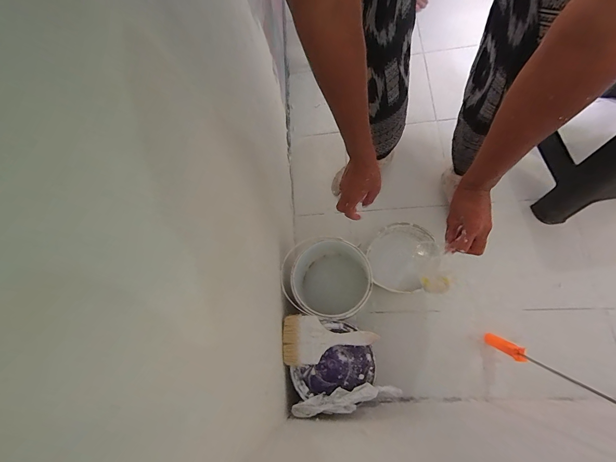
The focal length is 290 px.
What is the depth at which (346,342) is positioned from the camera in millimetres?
616

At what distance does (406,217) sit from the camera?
34.95 inches

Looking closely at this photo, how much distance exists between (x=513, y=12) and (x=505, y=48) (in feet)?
0.173

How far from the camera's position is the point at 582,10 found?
0.275 meters

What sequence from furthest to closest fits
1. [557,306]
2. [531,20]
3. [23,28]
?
1. [557,306]
2. [531,20]
3. [23,28]

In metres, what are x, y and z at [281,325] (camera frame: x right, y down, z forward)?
(-0.058, 0.206, 0.632)

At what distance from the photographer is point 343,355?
61.2 cm

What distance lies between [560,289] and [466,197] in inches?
21.16

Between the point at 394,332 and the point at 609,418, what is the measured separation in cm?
40.7

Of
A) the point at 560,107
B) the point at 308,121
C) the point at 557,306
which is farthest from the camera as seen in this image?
the point at 308,121

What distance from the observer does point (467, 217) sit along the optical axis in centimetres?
49.1

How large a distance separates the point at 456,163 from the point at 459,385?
1.870 ft

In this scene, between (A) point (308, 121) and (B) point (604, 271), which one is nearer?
(B) point (604, 271)

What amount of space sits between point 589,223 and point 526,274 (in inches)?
9.39

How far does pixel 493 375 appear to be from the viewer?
707mm

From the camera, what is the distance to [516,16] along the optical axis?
1.554ft

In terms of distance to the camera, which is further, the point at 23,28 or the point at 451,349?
the point at 451,349

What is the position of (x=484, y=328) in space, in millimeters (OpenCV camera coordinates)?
(448, 247, 739)

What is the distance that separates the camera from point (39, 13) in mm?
184

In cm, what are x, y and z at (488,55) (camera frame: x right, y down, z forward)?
(35.9, -34.9, 57.9)

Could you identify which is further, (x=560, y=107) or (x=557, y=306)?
(x=557, y=306)

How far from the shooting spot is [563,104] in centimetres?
33.8
